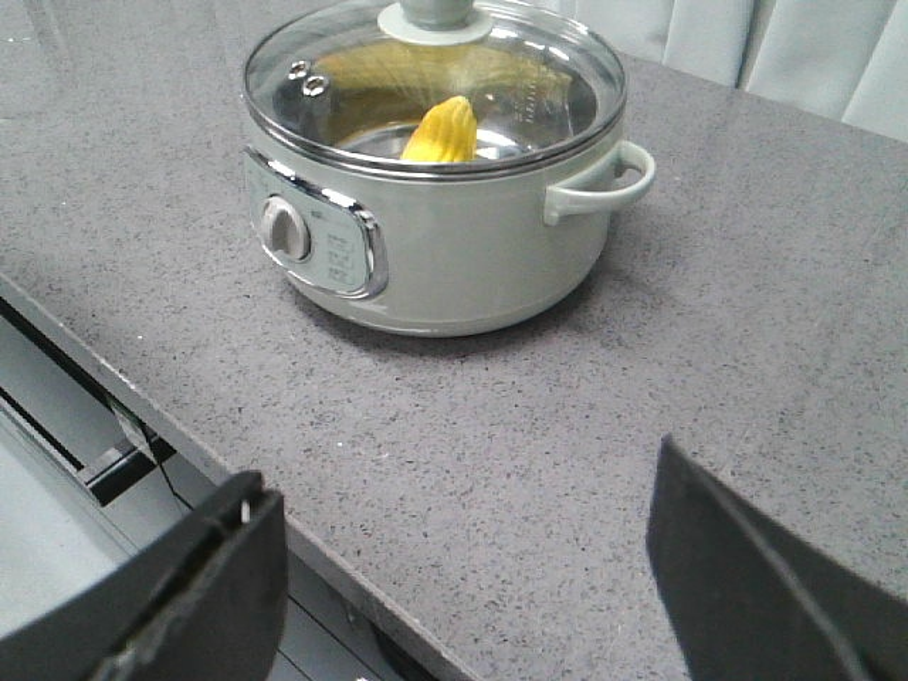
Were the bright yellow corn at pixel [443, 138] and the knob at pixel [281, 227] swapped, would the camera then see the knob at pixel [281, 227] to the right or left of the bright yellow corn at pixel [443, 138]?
right

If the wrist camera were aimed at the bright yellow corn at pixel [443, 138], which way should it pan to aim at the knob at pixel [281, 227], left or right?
left

